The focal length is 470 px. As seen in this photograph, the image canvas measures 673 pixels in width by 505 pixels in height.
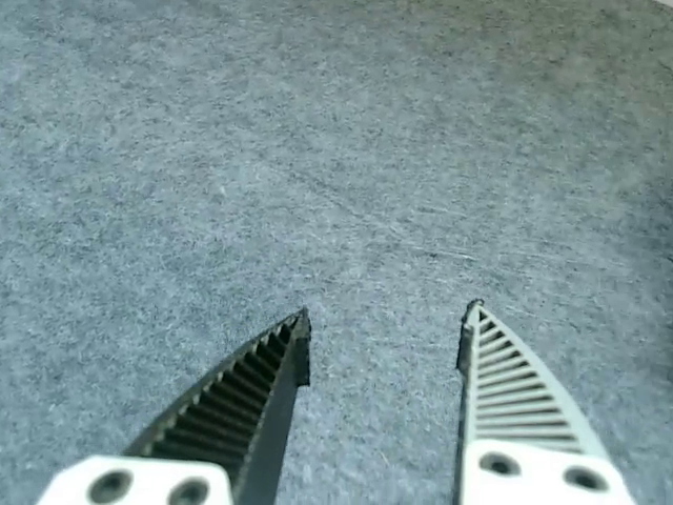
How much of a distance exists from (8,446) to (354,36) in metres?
0.287

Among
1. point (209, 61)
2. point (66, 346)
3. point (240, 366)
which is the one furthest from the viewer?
point (209, 61)

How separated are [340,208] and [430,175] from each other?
0.180 ft

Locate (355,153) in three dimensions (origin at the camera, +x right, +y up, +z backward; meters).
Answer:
(0.011, 0.054, -0.261)

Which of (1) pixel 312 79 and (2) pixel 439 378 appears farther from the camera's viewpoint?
(1) pixel 312 79

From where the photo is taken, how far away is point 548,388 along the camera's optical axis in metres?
0.094

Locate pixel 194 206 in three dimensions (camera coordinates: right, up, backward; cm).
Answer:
(-7.1, 2.2, -23.6)

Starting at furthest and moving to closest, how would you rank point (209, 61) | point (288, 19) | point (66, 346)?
1. point (288, 19)
2. point (209, 61)
3. point (66, 346)

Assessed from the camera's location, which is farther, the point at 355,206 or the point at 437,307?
the point at 355,206

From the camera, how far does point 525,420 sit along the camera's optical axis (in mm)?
87

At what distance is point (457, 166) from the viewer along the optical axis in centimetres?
26.0

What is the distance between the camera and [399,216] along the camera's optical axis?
9.48 inches

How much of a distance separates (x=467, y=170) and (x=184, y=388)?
179 mm

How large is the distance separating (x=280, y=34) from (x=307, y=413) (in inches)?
9.43

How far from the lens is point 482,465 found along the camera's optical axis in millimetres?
76

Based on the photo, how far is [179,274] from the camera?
8.53 inches

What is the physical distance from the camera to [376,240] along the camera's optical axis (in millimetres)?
232

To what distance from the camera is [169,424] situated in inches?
3.41

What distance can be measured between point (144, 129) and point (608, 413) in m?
0.262

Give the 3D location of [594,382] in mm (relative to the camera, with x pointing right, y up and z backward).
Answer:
(110, -55, -202)

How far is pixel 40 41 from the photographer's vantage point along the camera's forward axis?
0.293 m

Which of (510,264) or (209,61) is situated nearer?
(510,264)

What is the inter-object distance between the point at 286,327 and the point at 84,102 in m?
0.219
